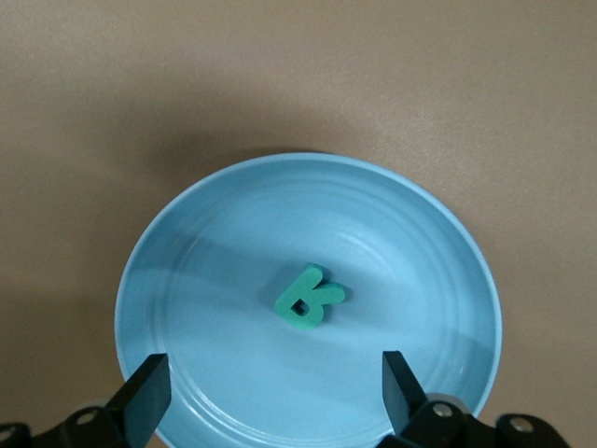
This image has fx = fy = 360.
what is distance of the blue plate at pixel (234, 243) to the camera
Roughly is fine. 0.19 metres.
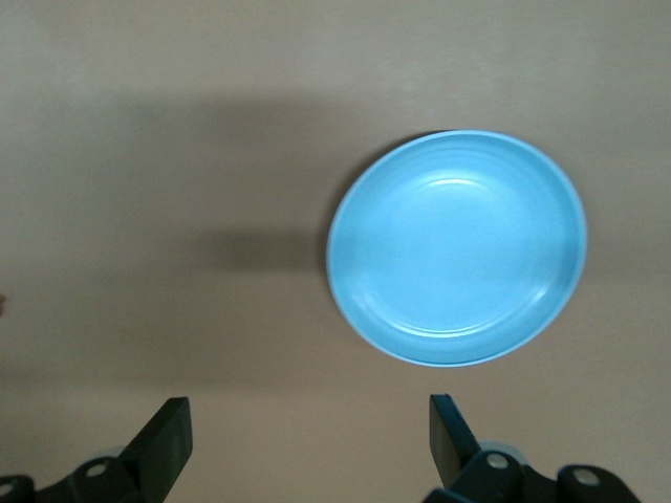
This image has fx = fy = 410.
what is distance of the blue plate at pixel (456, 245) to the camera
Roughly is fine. 0.33 metres.
